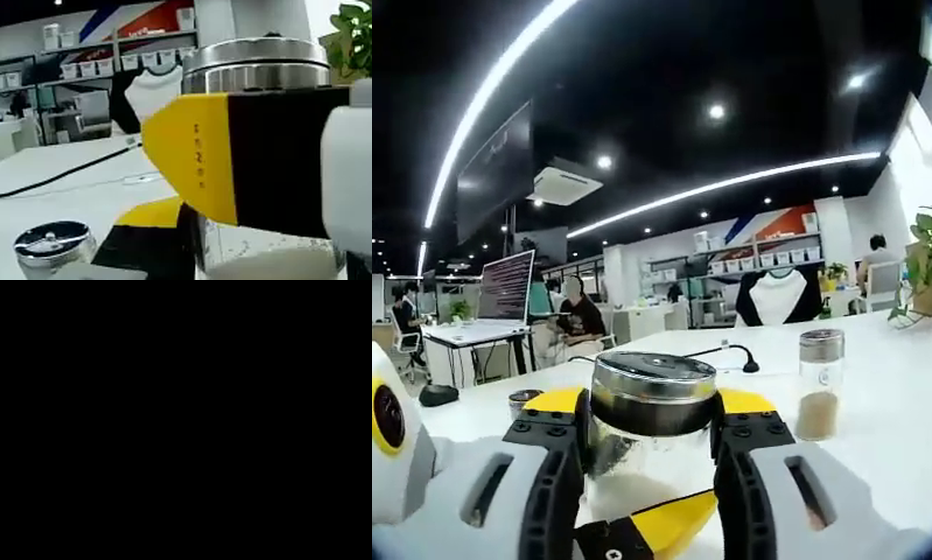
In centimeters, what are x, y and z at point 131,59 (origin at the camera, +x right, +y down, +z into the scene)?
(-97.5, -132.0, 503.4)

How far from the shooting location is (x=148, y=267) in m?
0.081

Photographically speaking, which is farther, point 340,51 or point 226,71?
point 340,51

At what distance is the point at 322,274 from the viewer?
87 millimetres

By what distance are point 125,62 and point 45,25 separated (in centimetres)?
184.9

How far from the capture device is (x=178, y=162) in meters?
0.070

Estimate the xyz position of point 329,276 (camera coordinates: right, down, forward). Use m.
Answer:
(0.044, 0.050, 0.088)

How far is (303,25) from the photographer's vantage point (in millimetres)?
3968

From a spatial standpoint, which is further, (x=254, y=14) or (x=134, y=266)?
(x=254, y=14)

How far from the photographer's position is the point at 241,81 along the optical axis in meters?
0.081

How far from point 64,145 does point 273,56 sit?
1098 mm

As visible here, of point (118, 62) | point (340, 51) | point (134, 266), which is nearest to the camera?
point (134, 266)

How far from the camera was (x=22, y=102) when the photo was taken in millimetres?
4937

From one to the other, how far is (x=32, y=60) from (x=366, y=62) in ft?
12.398

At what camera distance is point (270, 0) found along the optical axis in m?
4.884

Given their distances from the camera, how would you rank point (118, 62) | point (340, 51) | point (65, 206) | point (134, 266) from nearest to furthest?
point (134, 266) → point (65, 206) → point (340, 51) → point (118, 62)

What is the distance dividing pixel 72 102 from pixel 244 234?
5482mm

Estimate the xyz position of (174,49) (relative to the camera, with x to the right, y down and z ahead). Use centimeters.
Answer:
(-22.7, -153.1, 505.0)

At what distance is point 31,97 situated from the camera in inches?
143.78

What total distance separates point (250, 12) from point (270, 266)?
568.8 cm

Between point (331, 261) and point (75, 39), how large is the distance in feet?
18.615

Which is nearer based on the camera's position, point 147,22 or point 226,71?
point 226,71

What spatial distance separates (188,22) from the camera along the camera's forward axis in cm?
497.5
